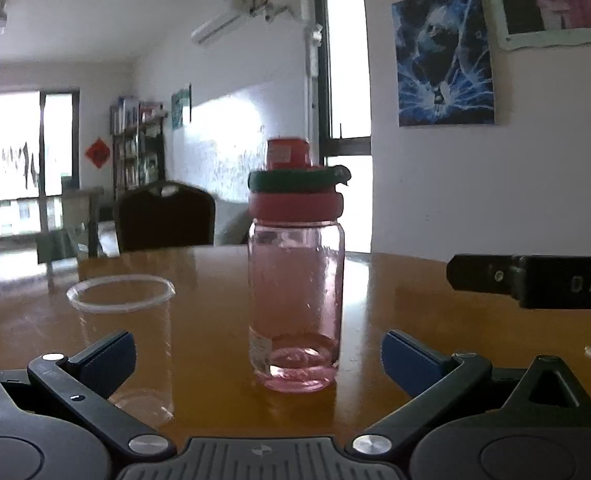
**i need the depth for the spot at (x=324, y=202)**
264 millimeters

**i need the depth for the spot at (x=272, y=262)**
270 millimeters

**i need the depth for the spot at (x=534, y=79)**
1167 millimeters

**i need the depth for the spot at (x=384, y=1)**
1642 millimeters

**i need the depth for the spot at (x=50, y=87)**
4189 millimeters

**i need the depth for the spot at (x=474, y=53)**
1351 millimeters

